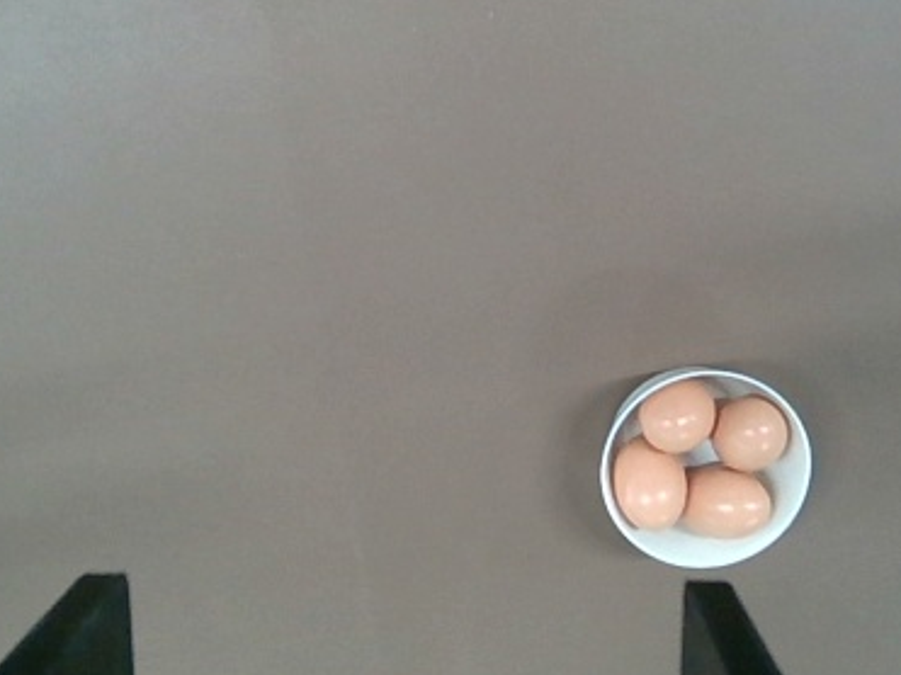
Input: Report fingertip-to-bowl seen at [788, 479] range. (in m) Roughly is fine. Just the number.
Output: 0.42
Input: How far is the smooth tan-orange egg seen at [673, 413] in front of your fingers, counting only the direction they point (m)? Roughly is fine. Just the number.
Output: 0.35
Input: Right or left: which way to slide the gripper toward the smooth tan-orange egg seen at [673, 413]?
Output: right
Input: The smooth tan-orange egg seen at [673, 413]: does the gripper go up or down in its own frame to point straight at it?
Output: down
